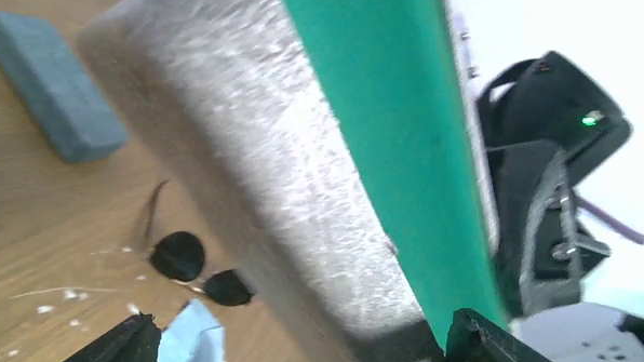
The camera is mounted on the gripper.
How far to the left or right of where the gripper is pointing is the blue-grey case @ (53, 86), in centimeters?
Left 23.7 centimeters.
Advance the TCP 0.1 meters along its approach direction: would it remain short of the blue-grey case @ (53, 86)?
Yes.
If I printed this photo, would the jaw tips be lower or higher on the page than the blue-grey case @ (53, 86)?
Lower.
